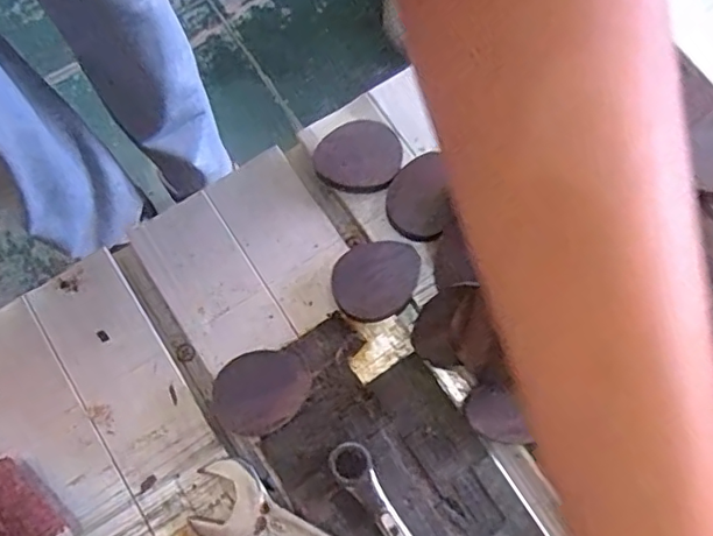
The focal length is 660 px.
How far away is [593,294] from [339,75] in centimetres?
109.1

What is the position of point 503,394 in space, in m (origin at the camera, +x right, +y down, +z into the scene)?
(0.063, 0.054, 0.282)

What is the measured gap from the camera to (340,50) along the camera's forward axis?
1.21 metres

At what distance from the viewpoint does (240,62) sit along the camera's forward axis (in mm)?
1226

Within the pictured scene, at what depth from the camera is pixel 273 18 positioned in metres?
1.24

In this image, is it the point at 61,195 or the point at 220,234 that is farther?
the point at 61,195

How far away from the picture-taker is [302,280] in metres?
0.32

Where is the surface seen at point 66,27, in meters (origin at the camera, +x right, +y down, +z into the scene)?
(-0.319, -0.265, 0.728)

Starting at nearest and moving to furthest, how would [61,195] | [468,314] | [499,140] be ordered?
[499,140] < [468,314] < [61,195]

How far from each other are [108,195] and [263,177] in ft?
2.12

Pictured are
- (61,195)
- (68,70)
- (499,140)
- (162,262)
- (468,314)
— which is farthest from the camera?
(68,70)

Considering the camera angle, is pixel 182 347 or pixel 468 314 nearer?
pixel 468 314

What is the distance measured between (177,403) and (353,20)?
3.466 feet

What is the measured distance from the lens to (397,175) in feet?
1.07

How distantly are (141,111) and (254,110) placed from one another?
372 mm

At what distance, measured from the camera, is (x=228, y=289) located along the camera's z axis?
1.054 feet

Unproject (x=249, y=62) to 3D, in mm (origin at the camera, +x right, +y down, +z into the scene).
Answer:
(-197, -380, 1222)

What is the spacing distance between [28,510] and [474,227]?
0.699 feet

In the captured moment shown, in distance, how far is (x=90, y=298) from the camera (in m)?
0.32

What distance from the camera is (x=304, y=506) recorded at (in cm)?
29.0

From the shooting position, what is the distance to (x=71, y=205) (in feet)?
2.89

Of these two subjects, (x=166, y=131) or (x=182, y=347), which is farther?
(x=166, y=131)

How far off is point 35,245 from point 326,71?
23.24 inches
